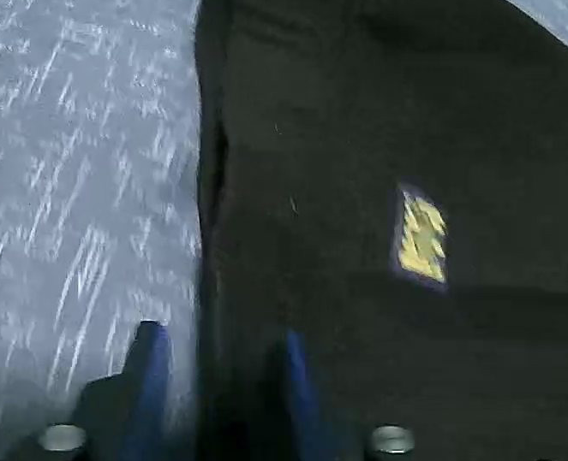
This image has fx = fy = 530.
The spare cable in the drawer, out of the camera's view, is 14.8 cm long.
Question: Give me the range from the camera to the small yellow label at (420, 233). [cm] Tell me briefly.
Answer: The estimated depth of the small yellow label at (420, 233) from the camera is 18.4 cm.

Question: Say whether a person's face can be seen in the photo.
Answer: No

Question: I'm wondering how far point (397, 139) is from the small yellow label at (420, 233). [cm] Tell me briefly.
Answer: A string stretched from the small yellow label at (420, 233) to point (397, 139) would measure 4.1 cm.

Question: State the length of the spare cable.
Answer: 14.8 cm

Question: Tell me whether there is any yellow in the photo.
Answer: Yes

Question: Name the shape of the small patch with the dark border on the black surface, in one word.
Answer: Rectangle

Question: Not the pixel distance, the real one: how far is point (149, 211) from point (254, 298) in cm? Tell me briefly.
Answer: Measured point to point, point (149, 211) and point (254, 298) are 4.6 cm apart.

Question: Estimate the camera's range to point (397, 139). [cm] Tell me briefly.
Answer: Point (397, 139) is at a depth of 20.2 cm.

